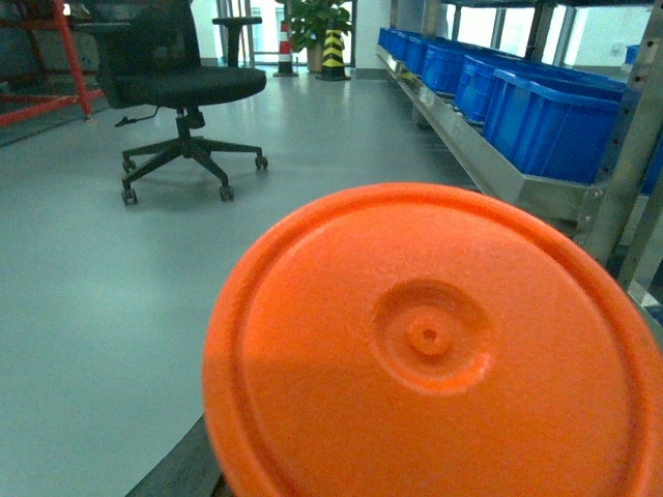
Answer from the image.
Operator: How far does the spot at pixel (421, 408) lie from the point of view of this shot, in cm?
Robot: ~6.8 cm.
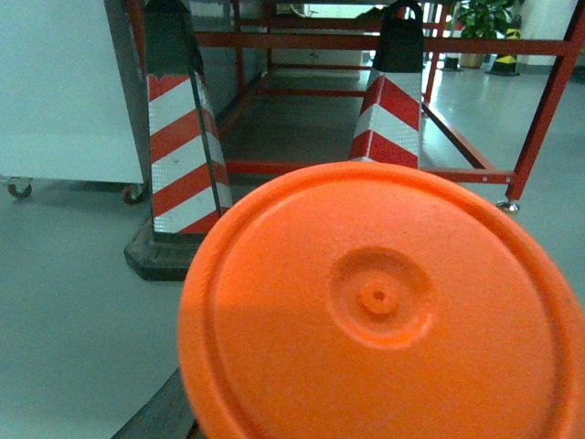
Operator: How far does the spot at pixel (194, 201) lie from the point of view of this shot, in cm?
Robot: ~95.8 cm.
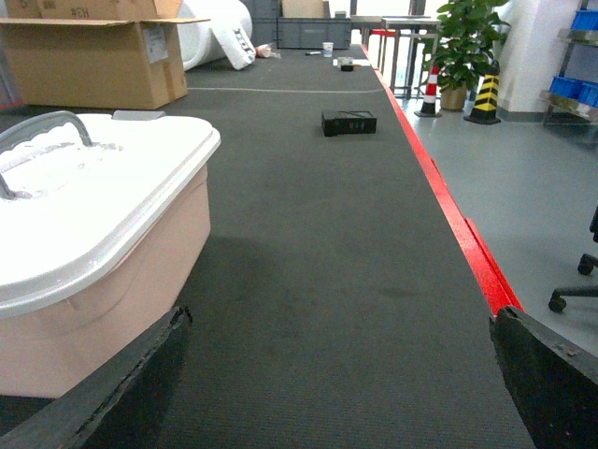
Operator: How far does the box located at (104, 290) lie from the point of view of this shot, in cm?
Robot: ~25.7 cm.
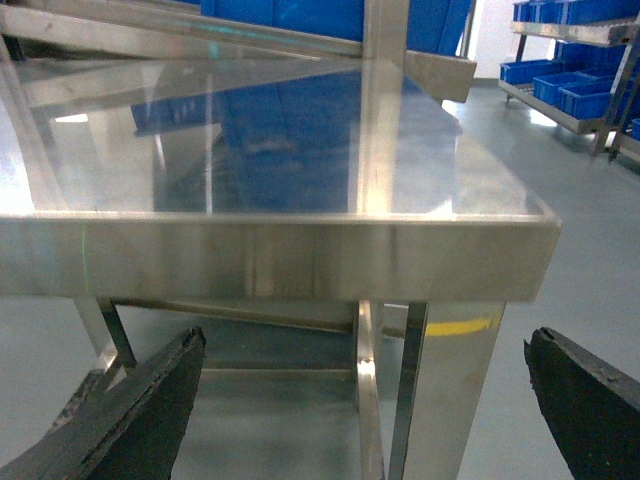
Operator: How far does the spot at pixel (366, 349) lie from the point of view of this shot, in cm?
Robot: ~87.8 cm.
